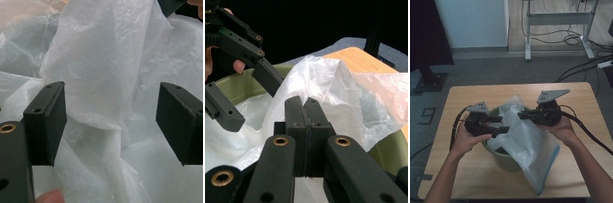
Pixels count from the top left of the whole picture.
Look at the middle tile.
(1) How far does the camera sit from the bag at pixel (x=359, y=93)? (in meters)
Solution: around 0.170 meters
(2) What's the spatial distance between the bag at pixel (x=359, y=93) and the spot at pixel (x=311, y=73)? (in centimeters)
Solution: around 4.7 centimeters
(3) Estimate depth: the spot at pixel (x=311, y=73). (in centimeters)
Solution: around 15.9 centimeters
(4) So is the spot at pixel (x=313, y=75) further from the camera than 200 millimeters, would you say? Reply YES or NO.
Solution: NO
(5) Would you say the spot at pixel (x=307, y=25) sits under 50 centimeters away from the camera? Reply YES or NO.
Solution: NO
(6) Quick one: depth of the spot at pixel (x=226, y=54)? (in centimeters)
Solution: around 19.3 centimeters
